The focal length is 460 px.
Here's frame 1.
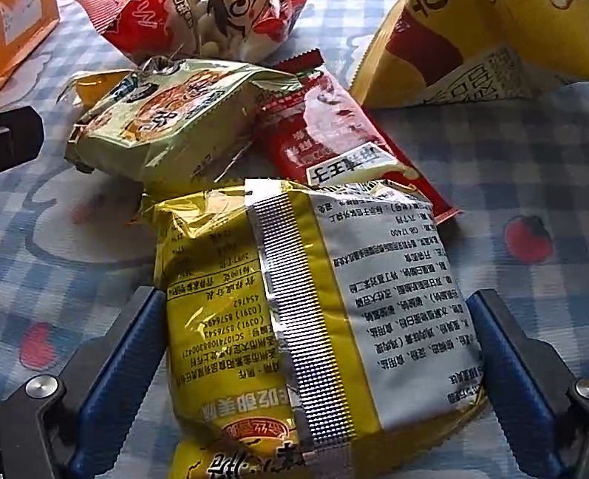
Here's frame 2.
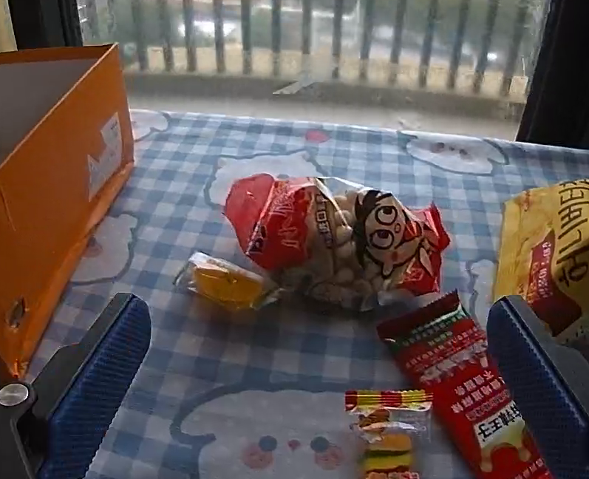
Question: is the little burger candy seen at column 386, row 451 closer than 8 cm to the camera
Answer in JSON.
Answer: {"value": false}

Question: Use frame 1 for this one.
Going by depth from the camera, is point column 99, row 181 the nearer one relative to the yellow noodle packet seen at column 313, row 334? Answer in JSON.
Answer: {"value": false}

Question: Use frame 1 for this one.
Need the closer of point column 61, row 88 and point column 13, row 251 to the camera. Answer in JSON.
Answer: {"value": "point column 13, row 251"}

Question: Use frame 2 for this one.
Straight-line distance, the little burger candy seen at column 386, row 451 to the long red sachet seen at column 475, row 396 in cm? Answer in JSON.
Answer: {"value_cm": 6.1}

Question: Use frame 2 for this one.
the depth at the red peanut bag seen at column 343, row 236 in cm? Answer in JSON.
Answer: {"value_cm": 28.1}

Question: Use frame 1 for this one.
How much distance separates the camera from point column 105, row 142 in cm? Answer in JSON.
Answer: {"value_cm": 19.0}

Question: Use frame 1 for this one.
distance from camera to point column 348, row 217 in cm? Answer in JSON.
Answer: {"value_cm": 11.4}

